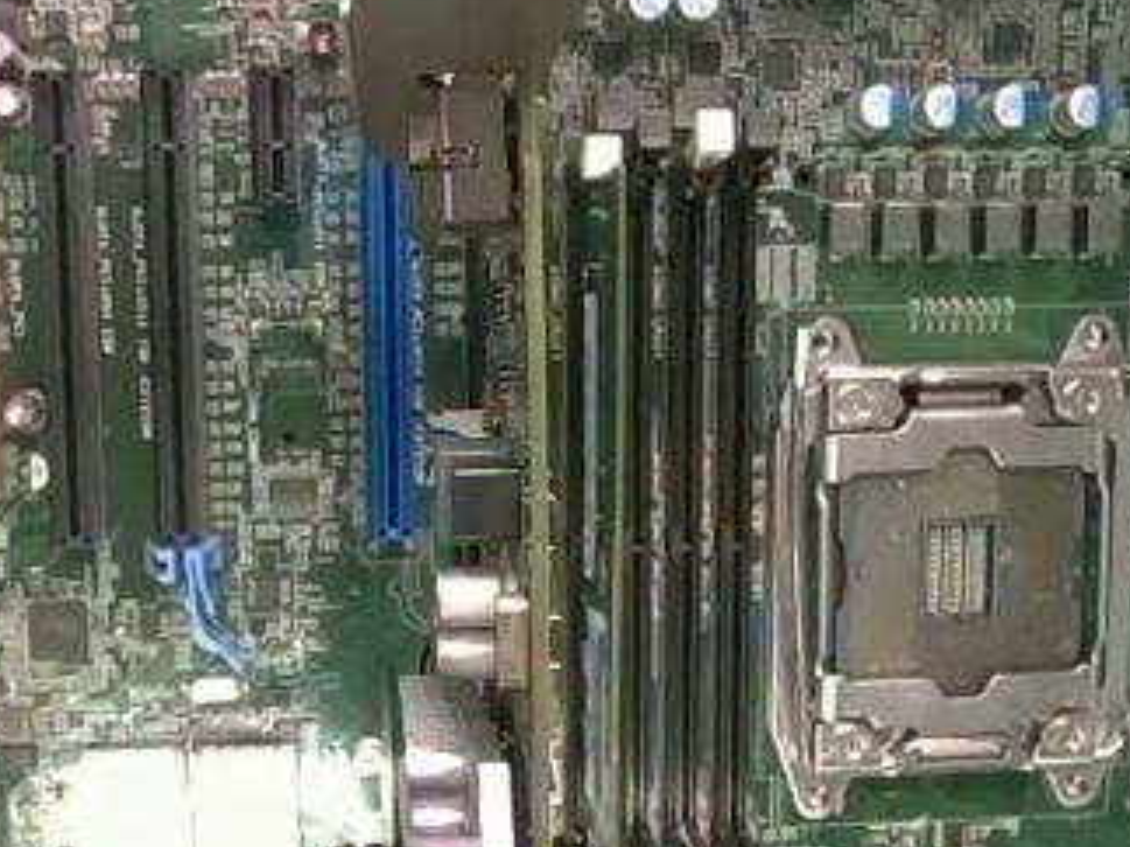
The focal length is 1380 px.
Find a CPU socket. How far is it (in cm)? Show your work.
Pixel: (953, 635)
Edges: (953, 365), (953, 771)
Apparent span = 771 - 365 = 406 px
Actual span ~ 8.3 cm
Depth = focal length * actual span / apparent span = 1380 * 8.3 / 406 = 28.2 cm
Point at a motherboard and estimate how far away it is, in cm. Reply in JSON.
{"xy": [925, 180], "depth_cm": 27.1}
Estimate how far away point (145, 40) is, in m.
0.26
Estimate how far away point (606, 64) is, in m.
0.27
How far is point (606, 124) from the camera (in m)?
0.26
